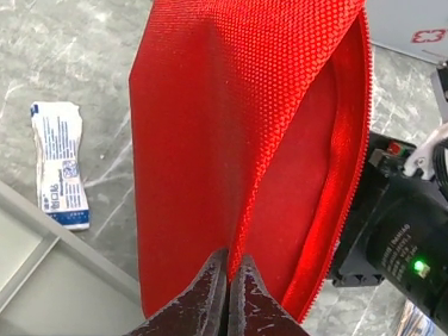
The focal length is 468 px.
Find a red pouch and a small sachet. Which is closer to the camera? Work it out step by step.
Red pouch: pixel (243, 98), depth: about 13.0 cm
Small sachet: pixel (61, 163), depth: about 30.1 cm
Compare the depths: 13.0 < 30.1
Answer: red pouch
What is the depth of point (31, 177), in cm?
29.8
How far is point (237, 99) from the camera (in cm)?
13.2
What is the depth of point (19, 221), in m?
0.291
